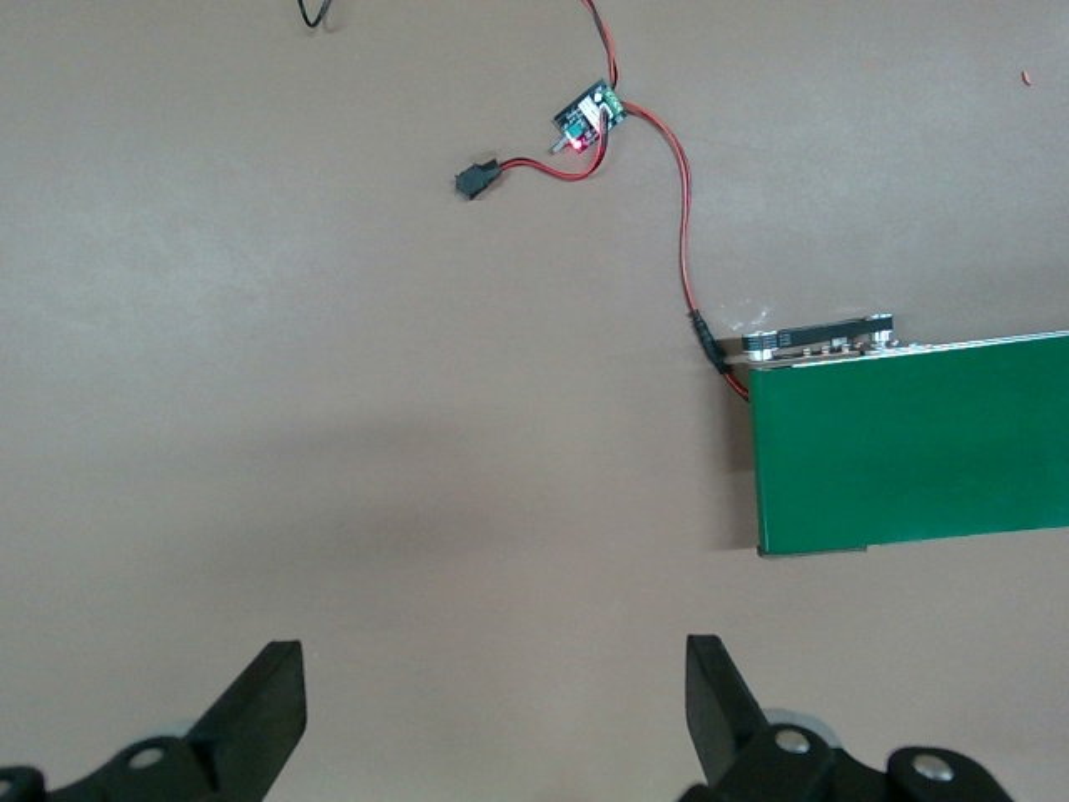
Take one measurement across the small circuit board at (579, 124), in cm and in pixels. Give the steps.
True span ~ 5.9 cm
Endpoints: (554, 143), (615, 97)
Span in pixels = sqrt((615 - 554)**2 + (143 - 97)**2) = 76 px
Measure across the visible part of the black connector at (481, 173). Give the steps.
True span ~ 3.7 cm
Endpoints: (460, 191), (495, 162)
Span in pixels = sqrt((495 - 460)**2 + (191 - 162)**2) = 45 px
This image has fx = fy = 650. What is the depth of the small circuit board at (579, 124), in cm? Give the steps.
Distance = focal length * true span / span in pixels = 650 * 5.9 / 76 = 50.5 cm
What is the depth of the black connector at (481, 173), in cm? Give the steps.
Distance = focal length * true span / span in pixels = 650 * 3.7 / 45 = 53.4 cm
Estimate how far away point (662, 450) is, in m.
0.571
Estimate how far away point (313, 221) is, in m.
0.553
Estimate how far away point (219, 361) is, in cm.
58.0
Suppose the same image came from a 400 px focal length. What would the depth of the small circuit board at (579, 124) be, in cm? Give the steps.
Distance = focal length * true span / span in pixels = 400 * 5.9 / 76 = 31.1 cm
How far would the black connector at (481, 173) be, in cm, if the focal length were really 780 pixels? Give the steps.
Distance = focal length * true span / span in pixels = 780 * 3.7 / 45 = 64.1 cm
